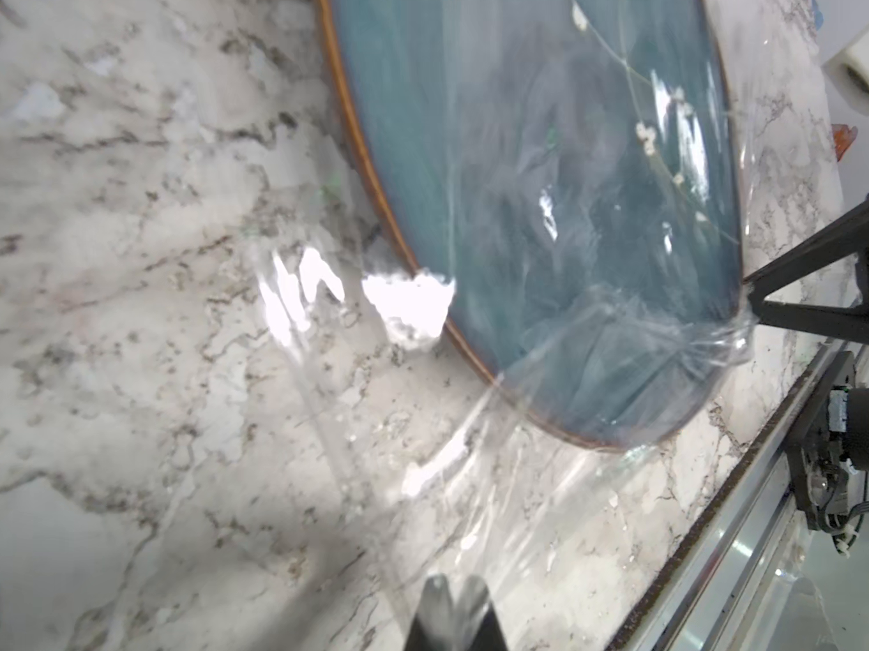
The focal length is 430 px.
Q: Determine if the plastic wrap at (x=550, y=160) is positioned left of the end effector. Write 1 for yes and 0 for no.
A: 0
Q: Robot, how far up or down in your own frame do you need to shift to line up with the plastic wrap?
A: 7.7 centimeters up
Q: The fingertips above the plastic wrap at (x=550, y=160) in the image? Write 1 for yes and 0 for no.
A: 0
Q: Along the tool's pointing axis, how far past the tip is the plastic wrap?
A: roughly 7.8 centimeters
